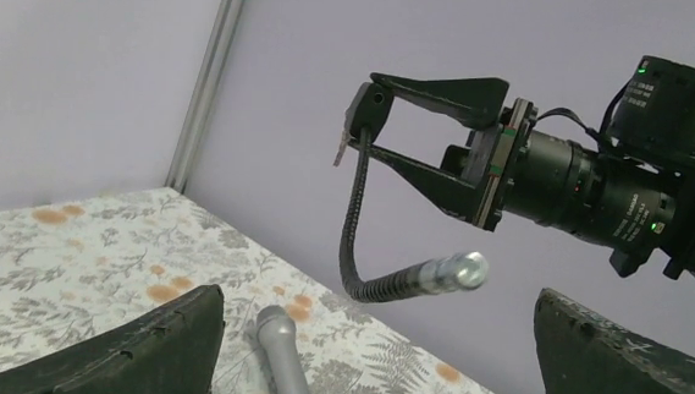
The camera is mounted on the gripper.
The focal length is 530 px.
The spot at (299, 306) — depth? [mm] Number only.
767
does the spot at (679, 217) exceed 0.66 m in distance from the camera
no
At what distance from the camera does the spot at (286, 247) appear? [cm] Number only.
91.3
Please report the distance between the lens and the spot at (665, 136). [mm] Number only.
303
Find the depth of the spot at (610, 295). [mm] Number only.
700
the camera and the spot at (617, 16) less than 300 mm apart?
no
